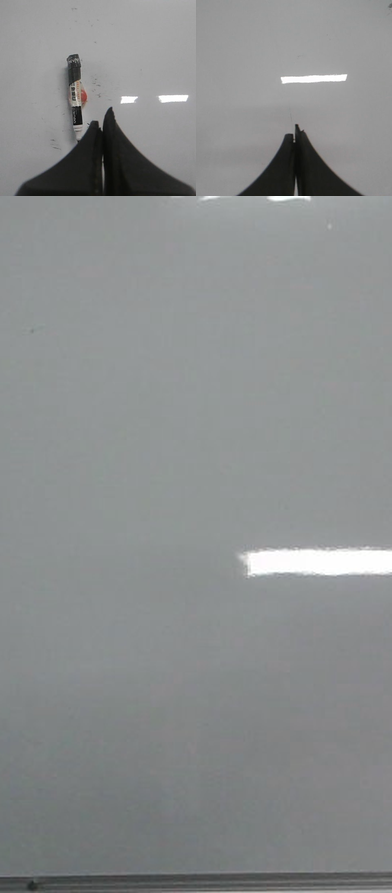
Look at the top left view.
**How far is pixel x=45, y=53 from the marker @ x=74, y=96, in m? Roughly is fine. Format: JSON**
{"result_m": 0.09}

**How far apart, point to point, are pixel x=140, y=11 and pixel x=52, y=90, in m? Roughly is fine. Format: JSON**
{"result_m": 0.20}

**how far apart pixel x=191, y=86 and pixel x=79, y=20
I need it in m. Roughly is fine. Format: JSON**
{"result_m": 0.22}

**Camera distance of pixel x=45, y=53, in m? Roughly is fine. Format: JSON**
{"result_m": 0.34}

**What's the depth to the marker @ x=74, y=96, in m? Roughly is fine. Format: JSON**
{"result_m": 0.30}

